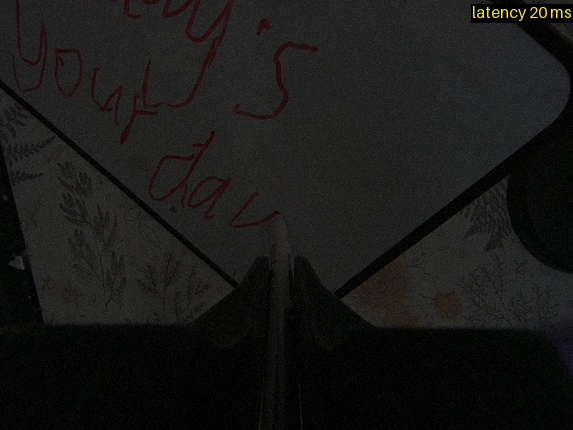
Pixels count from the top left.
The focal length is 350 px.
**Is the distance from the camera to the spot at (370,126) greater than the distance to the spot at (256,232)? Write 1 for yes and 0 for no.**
0

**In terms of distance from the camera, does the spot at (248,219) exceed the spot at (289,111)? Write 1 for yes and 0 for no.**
1

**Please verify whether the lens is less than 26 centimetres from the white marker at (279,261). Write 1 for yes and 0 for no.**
1

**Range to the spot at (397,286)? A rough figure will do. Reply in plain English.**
Roughly 26 centimetres.

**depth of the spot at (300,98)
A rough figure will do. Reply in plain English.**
It's 16 centimetres away.

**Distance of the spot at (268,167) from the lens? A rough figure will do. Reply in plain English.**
Its depth is about 18 centimetres.

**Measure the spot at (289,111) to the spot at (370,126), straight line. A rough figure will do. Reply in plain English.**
Approximately 4 centimetres.

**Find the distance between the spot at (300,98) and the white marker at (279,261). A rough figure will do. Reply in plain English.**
7 centimetres or so.

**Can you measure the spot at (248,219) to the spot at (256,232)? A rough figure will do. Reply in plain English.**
Roughly 1 centimetre in a straight line.

